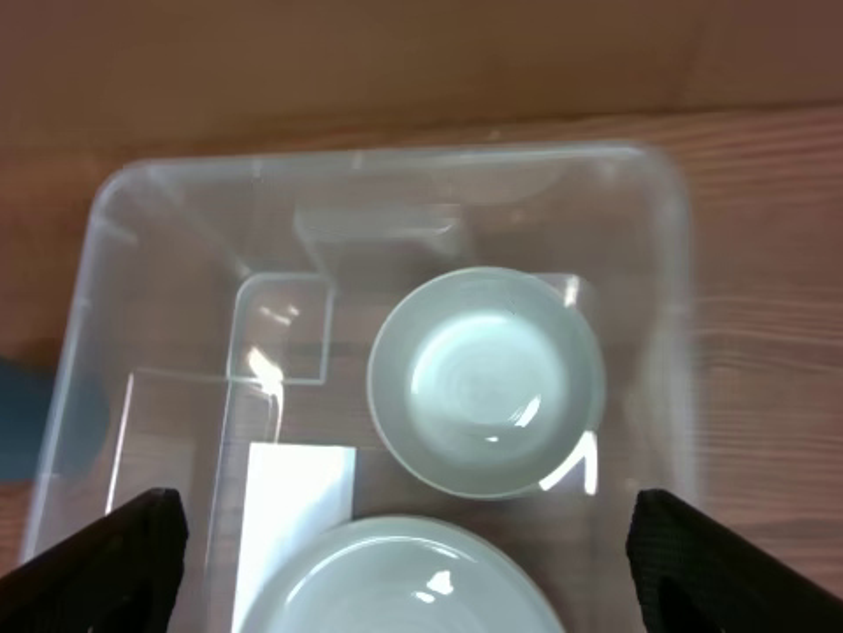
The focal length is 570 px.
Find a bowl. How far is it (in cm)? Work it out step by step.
Pixel: (483, 377)
Edge pixels: (403, 301), (565, 463)
Apparent size = sqrt((565 - 403)^2 + (463 - 301)^2) = 229 px
True size: about 12.1 cm
Distance from the camera = focal length * true size / apparent size = 570 * 12.1 / 229 = 30.1 cm
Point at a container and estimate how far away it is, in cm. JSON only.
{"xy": [257, 255], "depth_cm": 36.7}
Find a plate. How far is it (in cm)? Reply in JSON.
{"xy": [397, 574], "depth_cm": 31.9}
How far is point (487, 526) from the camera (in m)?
0.335
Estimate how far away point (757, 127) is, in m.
0.367
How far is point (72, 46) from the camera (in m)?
0.355
